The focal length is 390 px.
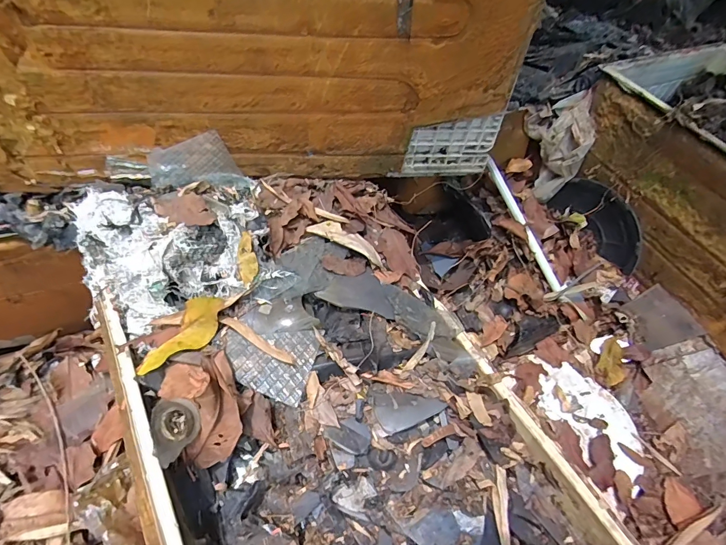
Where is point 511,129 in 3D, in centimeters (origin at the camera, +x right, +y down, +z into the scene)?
(45.8, -44.2, 121.0)

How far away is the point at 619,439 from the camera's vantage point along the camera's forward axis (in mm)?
1003

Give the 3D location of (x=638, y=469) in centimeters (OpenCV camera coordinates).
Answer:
(69.0, 49.2, 98.2)

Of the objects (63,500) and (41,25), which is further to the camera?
(63,500)

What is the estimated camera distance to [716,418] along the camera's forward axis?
0.992 m

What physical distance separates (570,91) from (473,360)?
0.937 metres

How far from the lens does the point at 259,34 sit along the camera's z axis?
0.642 meters

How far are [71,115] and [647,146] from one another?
1264mm

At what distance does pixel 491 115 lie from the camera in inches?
33.20

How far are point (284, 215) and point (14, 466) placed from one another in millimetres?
716

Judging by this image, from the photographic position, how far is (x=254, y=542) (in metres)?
0.556

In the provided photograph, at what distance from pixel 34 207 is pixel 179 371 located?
1.451 ft

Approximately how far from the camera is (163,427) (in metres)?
0.558

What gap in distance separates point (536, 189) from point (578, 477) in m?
0.944

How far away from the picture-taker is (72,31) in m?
0.592

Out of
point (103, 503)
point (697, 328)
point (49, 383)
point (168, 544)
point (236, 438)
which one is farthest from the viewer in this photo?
point (697, 328)

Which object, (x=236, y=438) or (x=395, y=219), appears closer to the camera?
(x=236, y=438)

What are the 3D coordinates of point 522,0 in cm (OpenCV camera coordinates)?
(28.1, -48.0, 69.2)

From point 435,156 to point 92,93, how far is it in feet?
2.185

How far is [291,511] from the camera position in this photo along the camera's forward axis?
57.1cm

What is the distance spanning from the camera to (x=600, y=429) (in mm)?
1016

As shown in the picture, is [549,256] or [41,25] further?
[549,256]

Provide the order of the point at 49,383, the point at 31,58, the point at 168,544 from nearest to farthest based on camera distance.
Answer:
the point at 168,544 < the point at 31,58 < the point at 49,383
